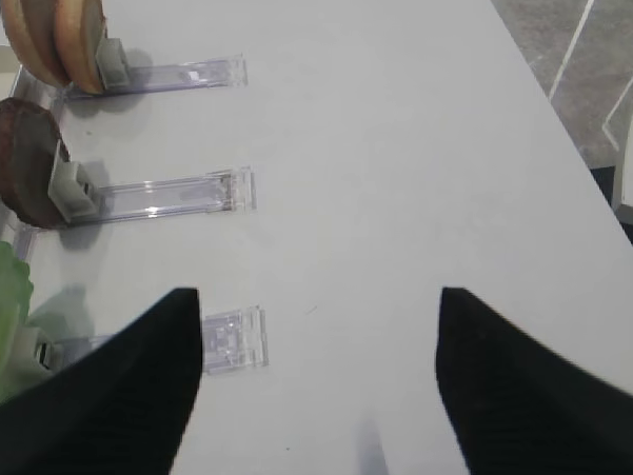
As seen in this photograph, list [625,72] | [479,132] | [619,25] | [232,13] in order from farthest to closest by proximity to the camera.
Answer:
1. [619,25]
2. [625,72]
3. [232,13]
4. [479,132]

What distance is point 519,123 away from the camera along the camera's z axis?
444 mm

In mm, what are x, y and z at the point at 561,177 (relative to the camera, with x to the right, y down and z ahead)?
(196, -48, 410)

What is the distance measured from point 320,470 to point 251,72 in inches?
13.98

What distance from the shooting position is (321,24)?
531mm

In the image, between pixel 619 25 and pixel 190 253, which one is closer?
pixel 190 253

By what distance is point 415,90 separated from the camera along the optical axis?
1.547 ft

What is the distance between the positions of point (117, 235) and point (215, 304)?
9.9 centimetres

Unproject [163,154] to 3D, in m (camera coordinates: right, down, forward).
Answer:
(-0.129, -0.070, 0.432)

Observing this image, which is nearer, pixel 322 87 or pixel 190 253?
pixel 190 253

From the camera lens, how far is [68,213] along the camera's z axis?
0.383 metres

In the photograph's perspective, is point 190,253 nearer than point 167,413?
No

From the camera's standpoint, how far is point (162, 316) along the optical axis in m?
0.101

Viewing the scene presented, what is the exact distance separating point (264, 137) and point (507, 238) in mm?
214

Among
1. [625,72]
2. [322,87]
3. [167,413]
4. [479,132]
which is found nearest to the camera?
[167,413]

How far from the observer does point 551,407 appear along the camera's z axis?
0.233 ft

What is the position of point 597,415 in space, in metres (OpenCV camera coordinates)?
(0.037, 0.023, 0.068)

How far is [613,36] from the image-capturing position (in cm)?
184.6

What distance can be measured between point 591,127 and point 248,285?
156.2 cm

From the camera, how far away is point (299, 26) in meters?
0.531

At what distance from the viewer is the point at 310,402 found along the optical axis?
0.315 m

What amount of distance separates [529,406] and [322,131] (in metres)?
0.389

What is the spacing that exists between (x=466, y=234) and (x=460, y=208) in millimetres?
24
